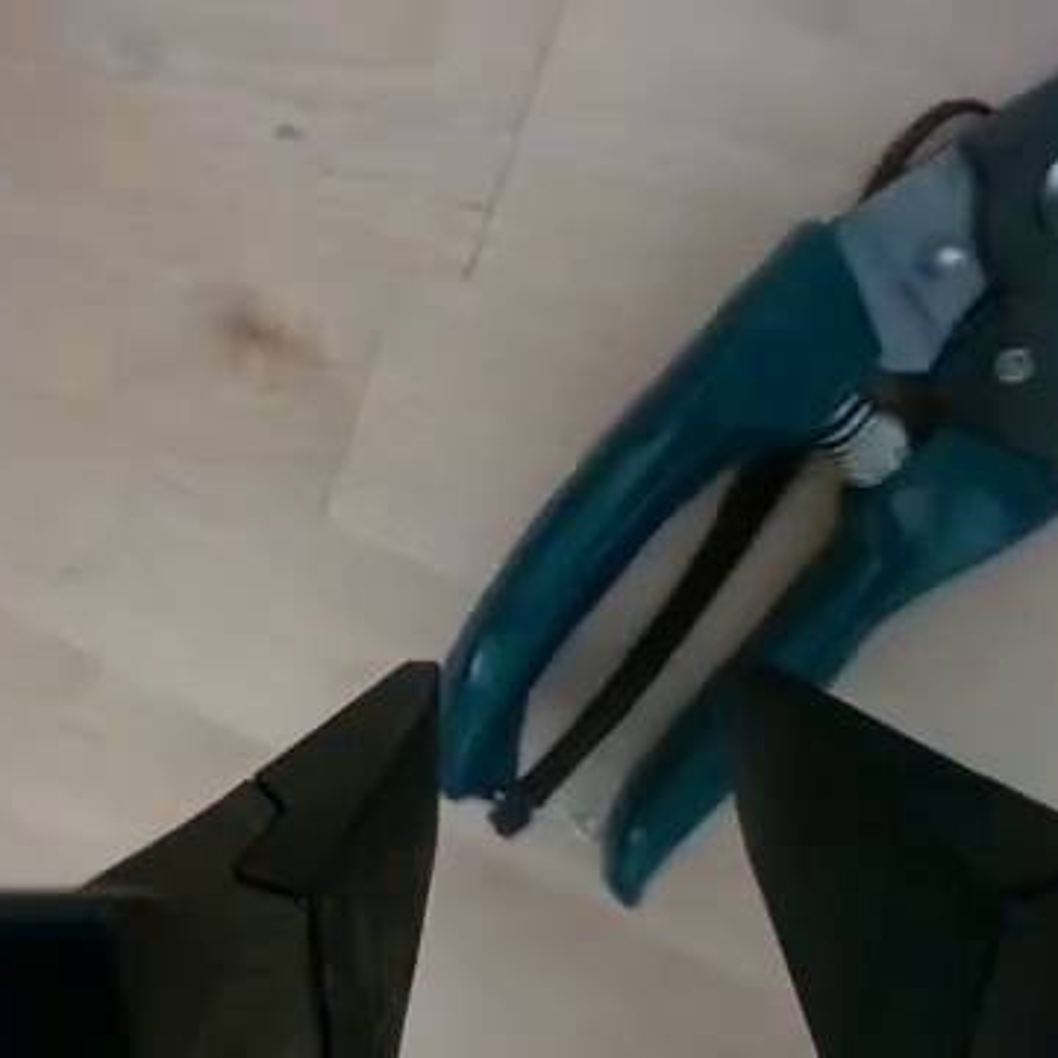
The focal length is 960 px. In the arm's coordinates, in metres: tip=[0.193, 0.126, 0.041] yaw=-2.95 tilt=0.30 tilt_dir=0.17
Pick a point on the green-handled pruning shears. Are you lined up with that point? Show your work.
Green-handled pruning shears: pixel (930, 521)
Spot straight below the gripper: (628, 587)
Error right in the image ≈ 0.039 m
Error up in the image ≈ 0.013 m
Image right, in the arm's axes = (cos(yaw), sin(yaw)) = (cos(-2.95), sin(-2.95)) = (-0.982, -0.190)
Image up, in the arm's axes = (-sin(yaw), cos(yaw)) = (0.190, -0.982)
Move = error right × image right + error up × image up = 0.039 × (-0.982, -0.190) + 0.013 × (0.190, -0.982) = (-0.036, -0.020) m
Target = tip + move = (0.193, 0.126) + (-0.036, -0.020) = (0.157, 0.106) m
Distance to move = √((-0.036)² + (-0.020)²) = 0.041 m
Lined up (within 0.02 m)? 0.041 ≥ 0.02, so no
